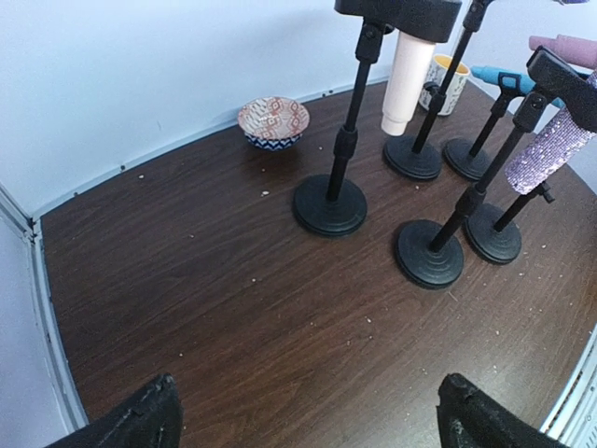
Query: Taking max over x of the image's centre point and the pink microphone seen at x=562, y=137, which would be picked, the object or the centre?
[a] the object
[b] the centre
Result: a
Query: Which side should I shove the pink microphone from, right or left, so it slides out of the frame across the closer side edge?
[a] left
[b] right
Result: a
